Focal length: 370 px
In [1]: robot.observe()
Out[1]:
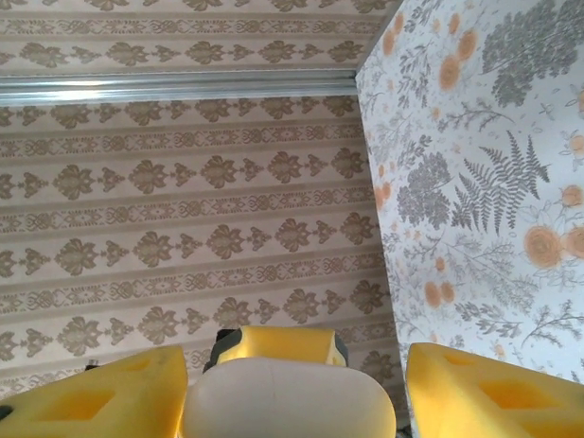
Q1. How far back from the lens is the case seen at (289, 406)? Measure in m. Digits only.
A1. 0.081

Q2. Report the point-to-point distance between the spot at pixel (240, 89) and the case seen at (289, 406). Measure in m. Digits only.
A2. 0.759

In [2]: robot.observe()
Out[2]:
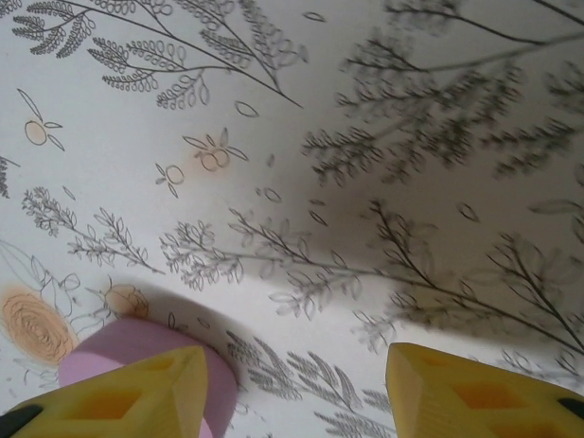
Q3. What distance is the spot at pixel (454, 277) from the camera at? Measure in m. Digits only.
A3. 0.096

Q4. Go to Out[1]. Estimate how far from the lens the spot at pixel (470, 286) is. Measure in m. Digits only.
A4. 0.457

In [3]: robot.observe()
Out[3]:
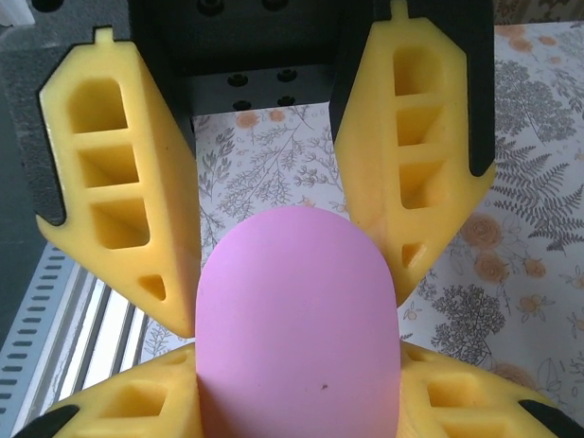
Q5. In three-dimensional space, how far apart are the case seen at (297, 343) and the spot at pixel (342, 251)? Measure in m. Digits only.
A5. 0.019

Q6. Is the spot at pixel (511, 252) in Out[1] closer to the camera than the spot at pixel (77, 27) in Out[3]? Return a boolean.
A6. false

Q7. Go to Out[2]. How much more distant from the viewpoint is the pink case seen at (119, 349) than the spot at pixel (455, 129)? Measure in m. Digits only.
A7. 0.036

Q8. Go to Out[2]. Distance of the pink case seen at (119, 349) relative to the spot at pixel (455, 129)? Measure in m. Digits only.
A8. 0.118

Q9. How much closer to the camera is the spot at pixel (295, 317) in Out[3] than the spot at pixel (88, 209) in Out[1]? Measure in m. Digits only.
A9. 0.621

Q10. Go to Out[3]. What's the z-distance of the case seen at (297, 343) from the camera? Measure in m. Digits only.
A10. 0.069

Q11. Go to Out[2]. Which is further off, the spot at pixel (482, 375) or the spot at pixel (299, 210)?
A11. spot at pixel (299, 210)

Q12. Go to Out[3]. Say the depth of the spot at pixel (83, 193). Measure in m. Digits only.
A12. 0.074

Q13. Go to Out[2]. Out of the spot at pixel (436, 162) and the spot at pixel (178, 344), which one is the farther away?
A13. spot at pixel (178, 344)

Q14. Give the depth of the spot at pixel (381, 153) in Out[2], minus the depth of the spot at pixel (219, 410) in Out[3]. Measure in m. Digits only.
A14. 0.021

